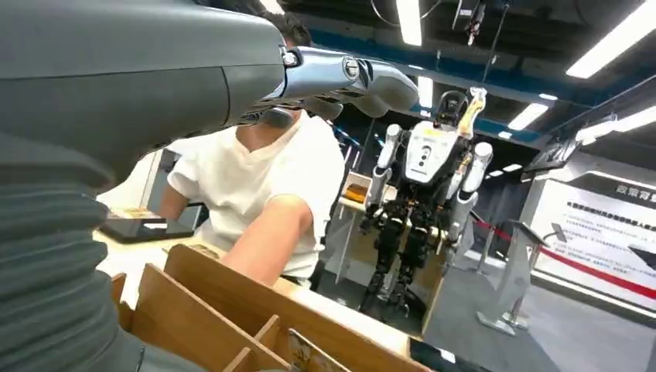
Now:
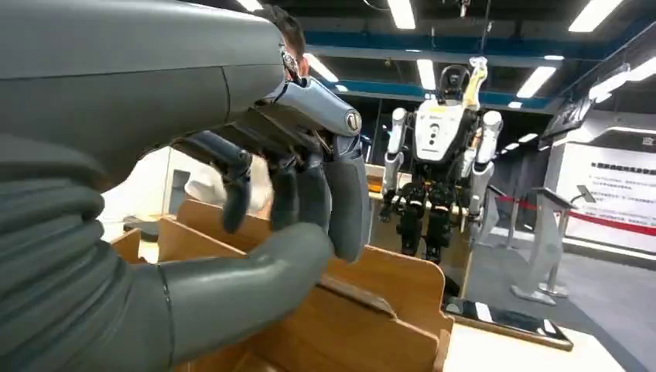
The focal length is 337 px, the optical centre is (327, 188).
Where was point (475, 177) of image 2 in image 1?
[458, 204]
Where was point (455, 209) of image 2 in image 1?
[434, 232]
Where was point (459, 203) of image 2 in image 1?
[439, 225]
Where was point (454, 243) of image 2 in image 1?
[428, 266]
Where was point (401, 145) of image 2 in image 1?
[391, 160]
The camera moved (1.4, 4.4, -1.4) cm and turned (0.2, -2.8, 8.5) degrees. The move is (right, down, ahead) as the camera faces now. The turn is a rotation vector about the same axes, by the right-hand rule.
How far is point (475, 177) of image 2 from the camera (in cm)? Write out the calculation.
In image 1: (458, 204)
Lens distortion: small
With the camera's turn undone = (458, 204) rotated by (-0.2, 2.8, -8.5) degrees = (478, 184)
Parallax in y = 184 - 177 = 7 px, too small to triangulate
Estimated depth: about 190.9 cm
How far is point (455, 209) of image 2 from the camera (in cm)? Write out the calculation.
In image 1: (434, 232)
Lens distortion: small
With the camera's turn undone = (434, 232) rotated by (-0.2, 2.8, -8.5) degrees = (458, 216)
Parallax in y = 216 - 209 = 7 px, too small to triangulate
Estimated depth: about 213.8 cm
